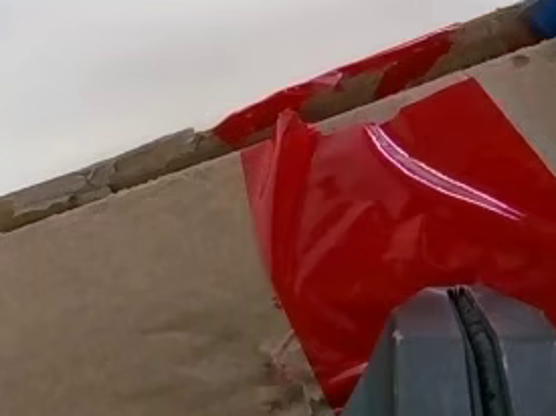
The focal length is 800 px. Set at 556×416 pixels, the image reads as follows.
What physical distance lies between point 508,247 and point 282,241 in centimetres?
3.3

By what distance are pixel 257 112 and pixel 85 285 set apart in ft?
0.139

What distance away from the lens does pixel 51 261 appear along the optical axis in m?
0.126

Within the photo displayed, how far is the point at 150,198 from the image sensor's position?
13.2 centimetres

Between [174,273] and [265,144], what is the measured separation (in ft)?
0.090

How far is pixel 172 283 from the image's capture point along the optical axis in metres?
0.119

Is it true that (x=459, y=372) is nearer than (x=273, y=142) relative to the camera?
Yes

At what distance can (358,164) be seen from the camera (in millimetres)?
125

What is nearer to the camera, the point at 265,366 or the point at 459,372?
the point at 459,372

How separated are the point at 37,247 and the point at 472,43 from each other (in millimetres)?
84

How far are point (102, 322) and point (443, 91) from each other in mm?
67

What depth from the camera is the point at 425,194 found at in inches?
4.63

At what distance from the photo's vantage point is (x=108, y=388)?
110mm

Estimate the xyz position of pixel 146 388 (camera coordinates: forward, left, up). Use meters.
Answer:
(0.108, 0.017, -0.024)

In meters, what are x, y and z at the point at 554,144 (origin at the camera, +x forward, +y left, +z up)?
(0.124, -0.044, 0.010)

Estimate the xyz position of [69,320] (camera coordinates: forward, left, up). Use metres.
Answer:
(0.118, 0.029, -0.016)

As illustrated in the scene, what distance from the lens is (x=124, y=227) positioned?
0.422 feet

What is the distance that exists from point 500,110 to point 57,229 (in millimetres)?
74

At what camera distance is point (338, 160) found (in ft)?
0.413

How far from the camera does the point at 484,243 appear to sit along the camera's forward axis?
0.363ft
